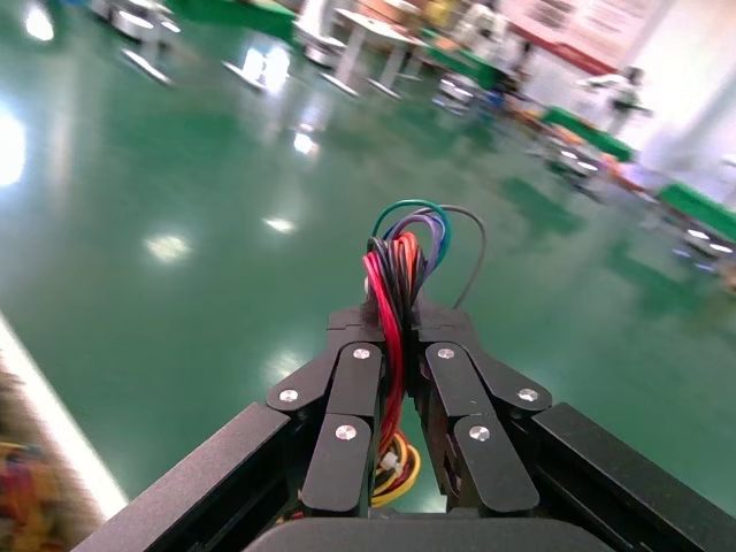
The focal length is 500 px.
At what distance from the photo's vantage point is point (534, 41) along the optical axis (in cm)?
512.1

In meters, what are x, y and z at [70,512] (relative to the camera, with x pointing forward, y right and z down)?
(0.338, -0.205, 0.163)

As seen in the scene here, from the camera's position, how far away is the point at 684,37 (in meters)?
4.55

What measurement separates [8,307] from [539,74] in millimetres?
5175

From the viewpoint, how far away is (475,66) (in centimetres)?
533.6

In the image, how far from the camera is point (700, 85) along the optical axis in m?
4.56

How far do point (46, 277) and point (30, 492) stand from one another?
4.756 ft

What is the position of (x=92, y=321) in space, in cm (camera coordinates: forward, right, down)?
(147.5, -82.1, 13.6)

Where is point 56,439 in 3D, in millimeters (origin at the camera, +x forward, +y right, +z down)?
(373, -236, 124)

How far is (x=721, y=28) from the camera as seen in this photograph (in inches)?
172.52

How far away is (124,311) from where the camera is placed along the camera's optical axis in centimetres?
154.3

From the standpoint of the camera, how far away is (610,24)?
15.690 ft

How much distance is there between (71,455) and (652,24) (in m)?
5.73

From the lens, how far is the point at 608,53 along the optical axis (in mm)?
4851

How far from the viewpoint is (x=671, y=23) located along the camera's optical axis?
4.59 metres

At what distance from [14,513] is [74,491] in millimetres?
35
